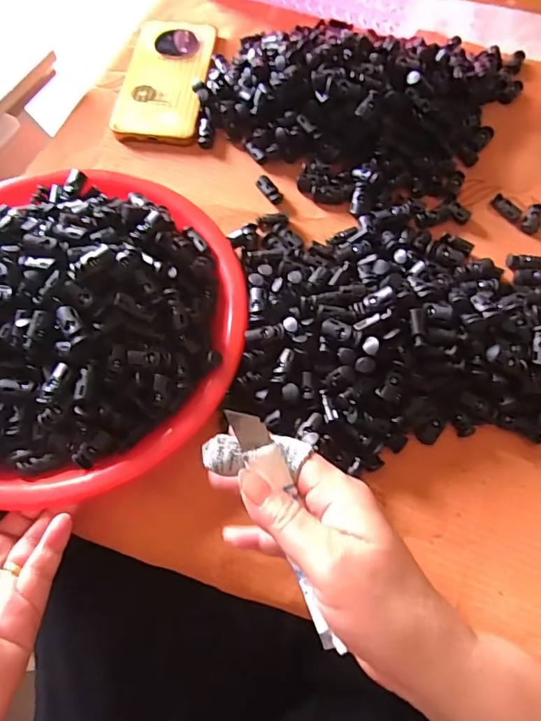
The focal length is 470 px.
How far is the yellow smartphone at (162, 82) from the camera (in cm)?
46.1
